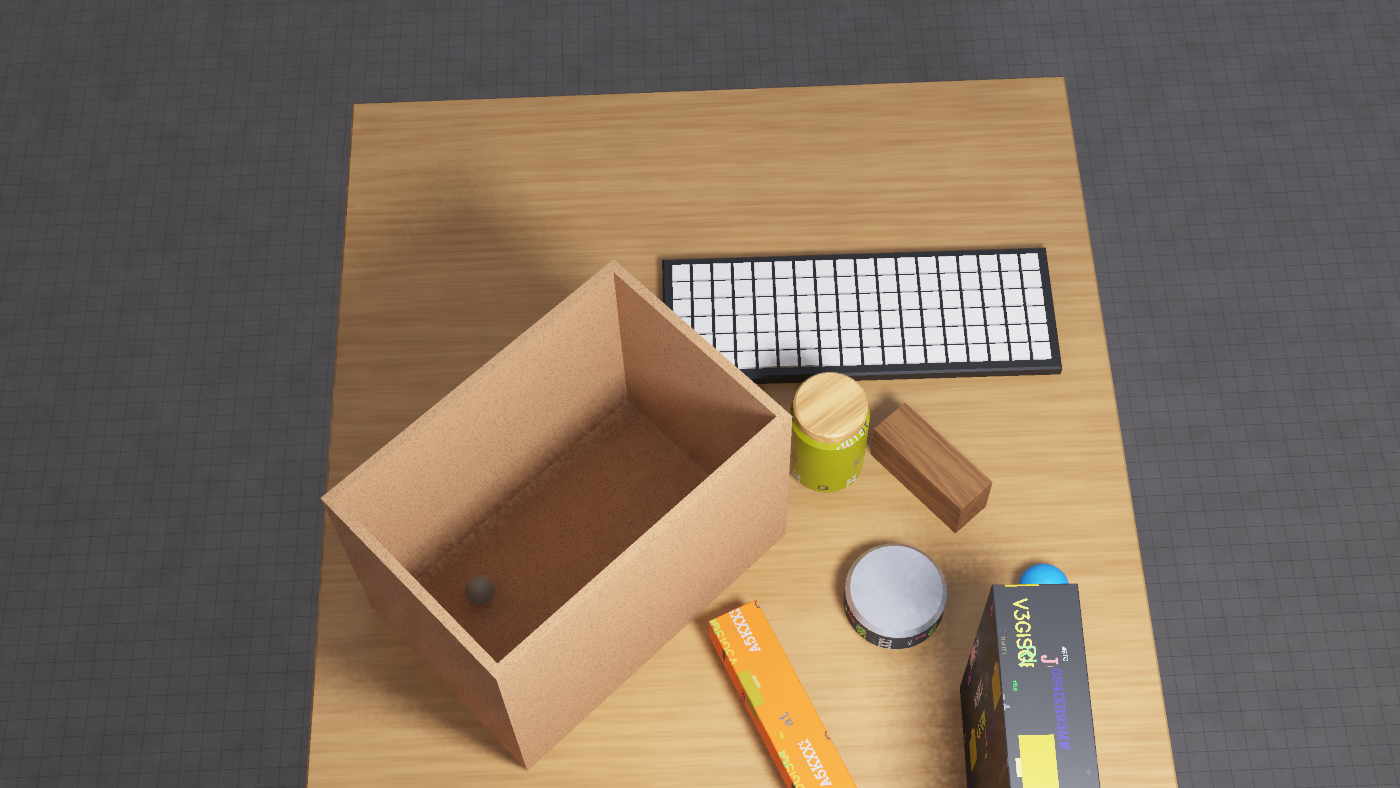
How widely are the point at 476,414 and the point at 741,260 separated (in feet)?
1.195

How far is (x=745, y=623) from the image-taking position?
1523 mm

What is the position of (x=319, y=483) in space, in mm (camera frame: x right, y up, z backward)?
(-545, -128, -2646)

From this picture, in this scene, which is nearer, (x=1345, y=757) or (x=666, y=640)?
(x=666, y=640)

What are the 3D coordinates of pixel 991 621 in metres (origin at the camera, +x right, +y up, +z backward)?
(0.212, -0.165, -1.343)

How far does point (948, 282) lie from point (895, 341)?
8.1 cm

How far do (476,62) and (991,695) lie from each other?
6.267 ft

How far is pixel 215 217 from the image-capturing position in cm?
286.8

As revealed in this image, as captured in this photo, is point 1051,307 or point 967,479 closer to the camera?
point 967,479

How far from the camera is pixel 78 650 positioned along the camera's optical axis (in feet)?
8.308

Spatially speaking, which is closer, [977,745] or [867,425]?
[977,745]

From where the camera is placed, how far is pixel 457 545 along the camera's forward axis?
159.9cm

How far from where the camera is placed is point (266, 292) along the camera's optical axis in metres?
2.801

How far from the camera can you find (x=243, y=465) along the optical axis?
2662mm

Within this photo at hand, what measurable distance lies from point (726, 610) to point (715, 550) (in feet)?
0.332

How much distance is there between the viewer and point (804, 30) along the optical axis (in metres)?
3.022

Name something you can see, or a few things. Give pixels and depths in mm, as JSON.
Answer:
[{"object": "can", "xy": [895, 596], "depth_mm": 1535}, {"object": "ball", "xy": [480, 590], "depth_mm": 1553}]

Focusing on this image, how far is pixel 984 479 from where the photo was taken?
1569mm
